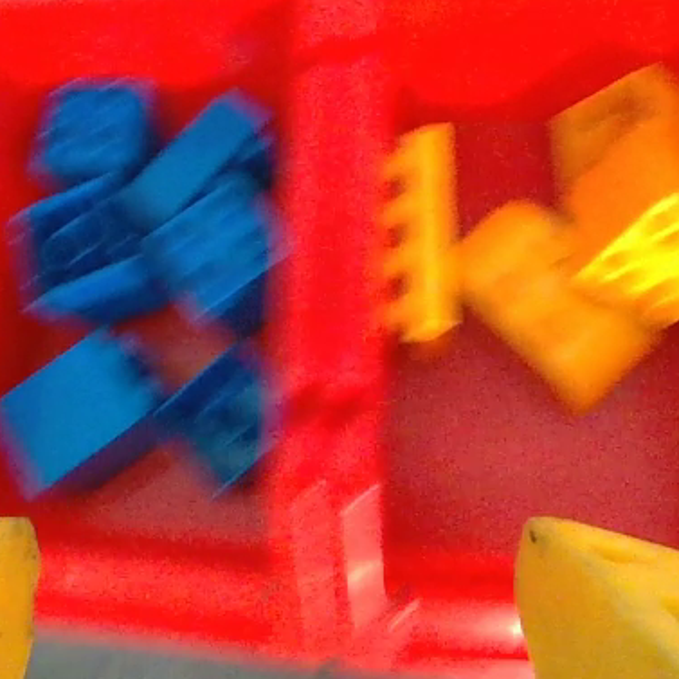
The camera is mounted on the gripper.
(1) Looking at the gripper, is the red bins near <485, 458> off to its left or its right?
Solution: right
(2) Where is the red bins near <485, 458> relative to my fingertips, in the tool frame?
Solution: right by 62 millimeters, down by 65 millimeters, forward by 97 millimeters
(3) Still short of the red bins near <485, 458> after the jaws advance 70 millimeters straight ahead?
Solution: yep
